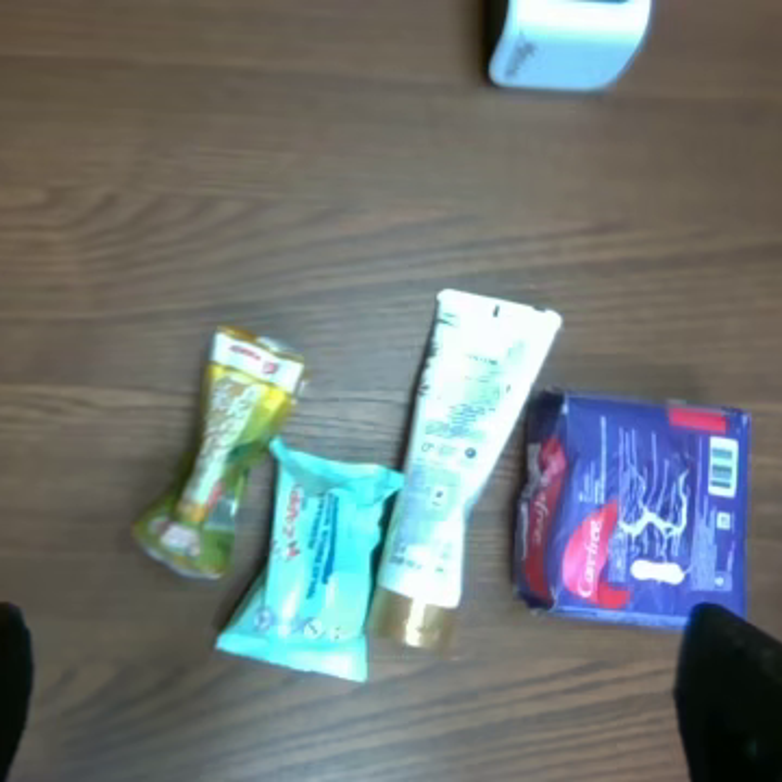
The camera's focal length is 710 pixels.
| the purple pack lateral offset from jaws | right 16 centimetres |
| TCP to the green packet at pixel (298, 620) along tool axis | 22 centimetres |
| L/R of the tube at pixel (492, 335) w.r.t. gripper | right |
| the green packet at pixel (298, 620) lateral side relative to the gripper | left |
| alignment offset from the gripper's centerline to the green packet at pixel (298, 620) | left 2 centimetres / down 21 centimetres |
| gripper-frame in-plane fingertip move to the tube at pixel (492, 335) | right 9 centimetres / down 9 centimetres |
